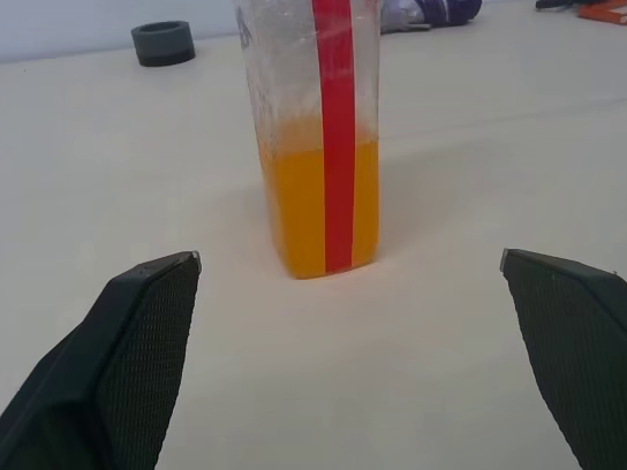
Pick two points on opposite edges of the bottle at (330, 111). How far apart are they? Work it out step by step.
Physical size: about 4.8 cm
Edges: (252, 114), (378, 110)
Size in pixels = sqrt((378 - 252)^2 + (114 - 110)^2) = 126 px
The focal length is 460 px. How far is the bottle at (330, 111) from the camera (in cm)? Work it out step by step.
Distance = focal length * physical size / size in pixels = 460 * 4.8 / 126 = 17.5 cm
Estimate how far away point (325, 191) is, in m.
0.180
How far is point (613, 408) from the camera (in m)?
0.067
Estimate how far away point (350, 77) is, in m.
0.162
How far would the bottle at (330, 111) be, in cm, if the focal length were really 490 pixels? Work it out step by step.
Distance = focal length * physical size / size in pixels = 490 * 4.8 / 126 = 18.7 cm
